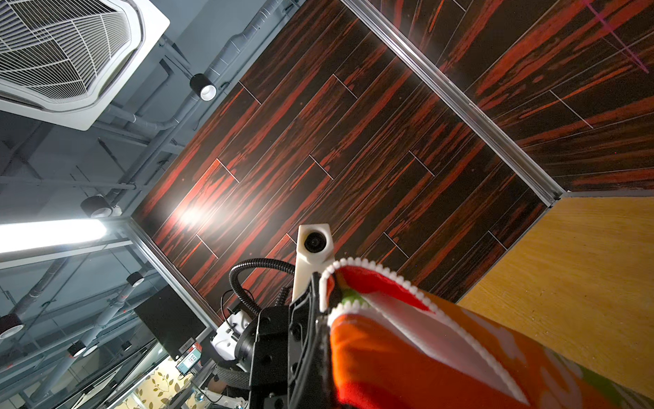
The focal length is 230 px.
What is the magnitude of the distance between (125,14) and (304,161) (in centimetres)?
152.9

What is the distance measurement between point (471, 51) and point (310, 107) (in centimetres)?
45.6

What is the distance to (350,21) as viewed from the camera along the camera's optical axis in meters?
0.748

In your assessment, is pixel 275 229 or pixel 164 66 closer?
pixel 275 229

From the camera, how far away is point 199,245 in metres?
0.818

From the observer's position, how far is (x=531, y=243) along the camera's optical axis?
584mm

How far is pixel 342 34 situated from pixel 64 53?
60.23 inches

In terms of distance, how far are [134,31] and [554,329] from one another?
2258 millimetres

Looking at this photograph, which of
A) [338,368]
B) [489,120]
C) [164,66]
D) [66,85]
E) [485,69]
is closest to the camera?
[338,368]

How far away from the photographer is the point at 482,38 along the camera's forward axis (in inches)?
19.46

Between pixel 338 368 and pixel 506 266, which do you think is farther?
pixel 506 266

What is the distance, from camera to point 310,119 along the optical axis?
2.509 ft

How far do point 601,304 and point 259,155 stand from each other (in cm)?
85.1

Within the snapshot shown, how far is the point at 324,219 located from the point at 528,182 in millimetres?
629

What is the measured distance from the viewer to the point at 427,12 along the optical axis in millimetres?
560

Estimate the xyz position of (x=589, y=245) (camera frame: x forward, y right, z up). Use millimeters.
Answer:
(456, 530, -77)

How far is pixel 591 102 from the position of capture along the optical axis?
41.4 centimetres

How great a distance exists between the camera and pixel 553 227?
563 millimetres

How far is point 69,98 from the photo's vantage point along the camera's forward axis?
4.593 ft

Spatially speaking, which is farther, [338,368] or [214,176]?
[214,176]

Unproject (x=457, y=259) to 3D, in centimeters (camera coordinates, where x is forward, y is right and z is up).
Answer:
(72.3, 41.0, -16.3)

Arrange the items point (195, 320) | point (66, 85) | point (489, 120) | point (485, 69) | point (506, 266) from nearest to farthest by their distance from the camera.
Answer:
point (485, 69)
point (506, 266)
point (489, 120)
point (195, 320)
point (66, 85)

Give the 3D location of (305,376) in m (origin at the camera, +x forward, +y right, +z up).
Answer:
(0.068, -0.006, -0.046)
